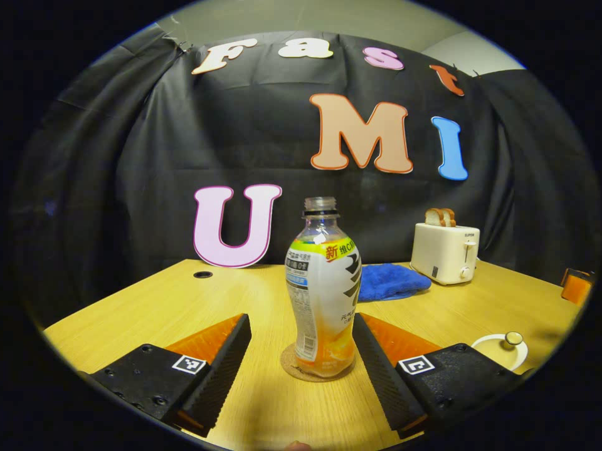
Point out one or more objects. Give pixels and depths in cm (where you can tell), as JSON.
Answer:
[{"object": "wooden table", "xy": [153, 307], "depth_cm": 29.7}, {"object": "white teacup lid", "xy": [503, 346]}, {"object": "round coaster", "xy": [295, 371], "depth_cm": 16.0}, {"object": "water bottle", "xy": [323, 291]}, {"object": "blue cloth", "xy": [392, 280], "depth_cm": 42.3}, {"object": "toaster", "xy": [445, 252], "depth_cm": 40.5}]

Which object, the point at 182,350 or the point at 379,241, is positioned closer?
the point at 182,350

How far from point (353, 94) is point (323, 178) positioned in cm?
42.9

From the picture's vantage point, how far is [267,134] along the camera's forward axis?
24.50 inches

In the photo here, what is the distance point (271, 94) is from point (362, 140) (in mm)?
393

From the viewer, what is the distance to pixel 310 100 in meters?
0.600

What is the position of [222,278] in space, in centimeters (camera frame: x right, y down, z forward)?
(-22.2, 16.8, 51.5)

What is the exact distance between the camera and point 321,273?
0.417 ft

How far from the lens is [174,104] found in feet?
1.805

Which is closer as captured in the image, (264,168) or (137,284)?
(137,284)

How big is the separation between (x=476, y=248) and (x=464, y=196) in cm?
34.7

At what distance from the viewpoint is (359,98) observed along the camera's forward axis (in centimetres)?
60.7

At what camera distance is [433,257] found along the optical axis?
1.505 ft

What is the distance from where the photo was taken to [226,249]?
628 mm

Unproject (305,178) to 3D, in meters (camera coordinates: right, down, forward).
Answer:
(0.013, -0.178, 0.647)

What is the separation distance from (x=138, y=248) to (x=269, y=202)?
54.4cm

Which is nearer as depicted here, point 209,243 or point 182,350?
point 182,350

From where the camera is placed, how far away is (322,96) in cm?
59.3
